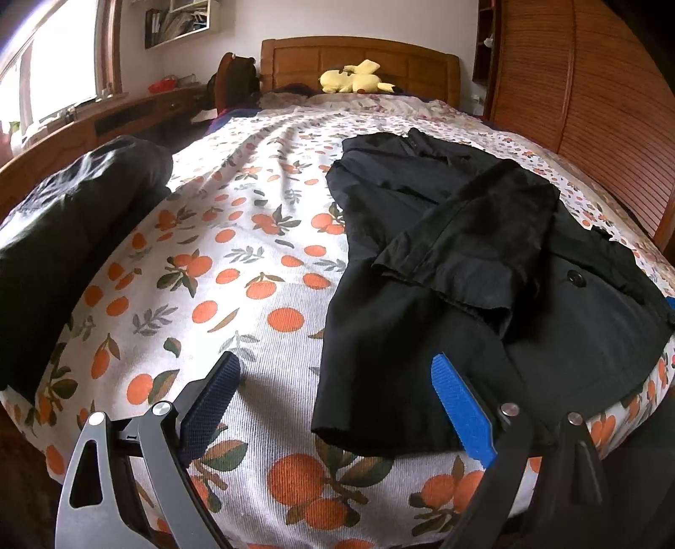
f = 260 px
### Tell me which of the orange-print bed sheet at 253,296 and the yellow plush toy at 354,78 sits nearer to the lens.
The nearer one is the orange-print bed sheet.

### Camera-to-large black coat at 422,317 range?
Roughly 0.147m from the viewpoint.

### Does the camera see pixel 200,365 at a greater distance than pixel 184,236? True or false?
false

### Not the pixel distance, the real one: how far is the orange-print bed sheet at 253,296 from the large black coat at 422,317?
About 0.110m, straight-line.

### Distance of pixel 166,207 from the lens?
Roughly 0.281m from the viewpoint.

